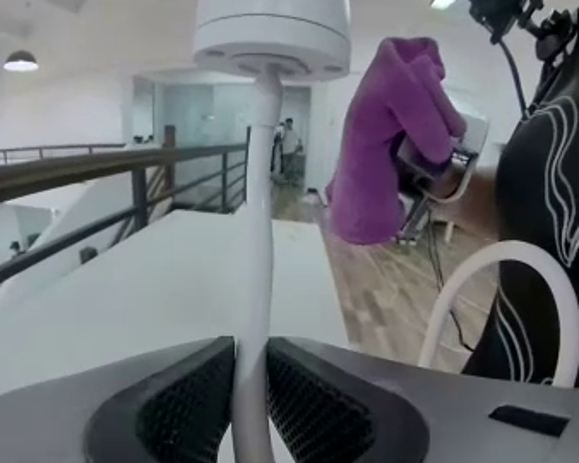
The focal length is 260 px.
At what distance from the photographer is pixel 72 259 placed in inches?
91.48

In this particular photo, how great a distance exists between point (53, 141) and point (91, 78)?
6.121 ft

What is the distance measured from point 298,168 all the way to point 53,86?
6122 millimetres

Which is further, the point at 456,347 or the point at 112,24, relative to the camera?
the point at 112,24

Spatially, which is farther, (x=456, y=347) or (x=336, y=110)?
(x=336, y=110)

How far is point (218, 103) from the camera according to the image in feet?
18.566

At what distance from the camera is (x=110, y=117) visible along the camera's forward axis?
410.1 cm

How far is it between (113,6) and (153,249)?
5.766 meters

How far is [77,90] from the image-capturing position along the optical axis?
385.5 centimetres

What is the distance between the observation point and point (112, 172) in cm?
75.2

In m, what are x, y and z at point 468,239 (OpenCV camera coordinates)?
(2.734, 0.150, 3.675)

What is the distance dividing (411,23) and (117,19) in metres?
5.266

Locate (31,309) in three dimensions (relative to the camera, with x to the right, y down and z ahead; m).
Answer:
(-0.514, 0.174, 0.366)

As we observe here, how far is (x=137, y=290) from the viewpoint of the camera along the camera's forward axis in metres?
0.499

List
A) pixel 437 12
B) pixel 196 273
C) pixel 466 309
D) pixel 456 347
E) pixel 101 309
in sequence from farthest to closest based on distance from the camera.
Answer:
1. pixel 437 12
2. pixel 466 309
3. pixel 456 347
4. pixel 196 273
5. pixel 101 309

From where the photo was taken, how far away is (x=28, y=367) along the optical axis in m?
0.260

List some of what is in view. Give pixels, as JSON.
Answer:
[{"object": "cable", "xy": [254, 290]}]

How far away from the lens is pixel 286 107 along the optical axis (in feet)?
18.550
